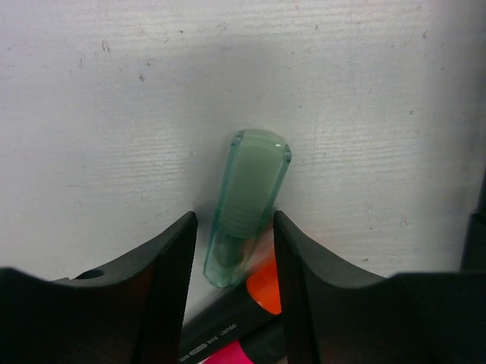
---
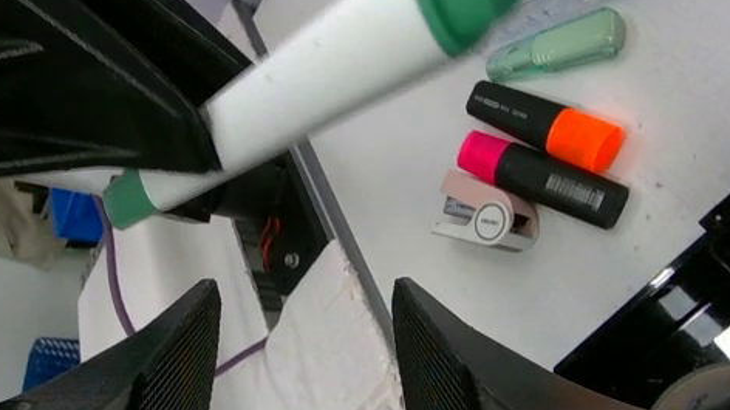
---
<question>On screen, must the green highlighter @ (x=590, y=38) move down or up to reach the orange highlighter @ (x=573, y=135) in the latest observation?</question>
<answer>down</answer>
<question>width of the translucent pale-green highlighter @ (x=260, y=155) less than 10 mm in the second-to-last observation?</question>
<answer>Nope.</answer>
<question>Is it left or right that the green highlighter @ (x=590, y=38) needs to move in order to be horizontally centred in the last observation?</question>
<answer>left</answer>
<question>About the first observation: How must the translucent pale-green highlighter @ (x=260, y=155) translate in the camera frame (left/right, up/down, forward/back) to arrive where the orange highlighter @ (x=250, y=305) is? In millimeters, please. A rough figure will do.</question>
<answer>4 left; 76 down; 17 forward</answer>
